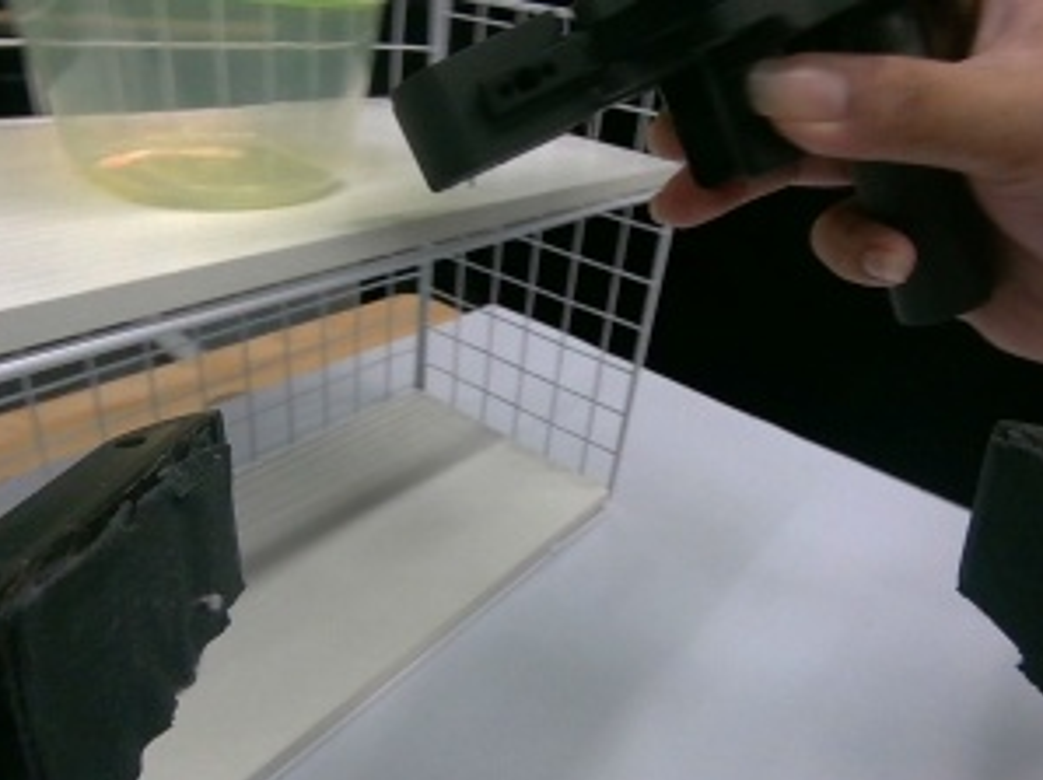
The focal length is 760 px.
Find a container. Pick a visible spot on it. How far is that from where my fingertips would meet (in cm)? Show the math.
Where the fingertips would meet: at (593, 470), depth ≈ 11.4 cm
Container: at (197, 106), depth ≈ 18.6 cm
Ahead = object depth - fingertip depth = 18.6 - 11.4 = 7.2 cm
Right of the fingertips ≈ -9.1 cm
Down from the fingertips ≈ -8.5 cm
Distance = √(ahead² + right² + down²) = √(7.2² + (-9.1)² + (-8.5)²) = 14.4 cm
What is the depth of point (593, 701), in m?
0.328
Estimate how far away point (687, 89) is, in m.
0.175
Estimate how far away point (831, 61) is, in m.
0.159
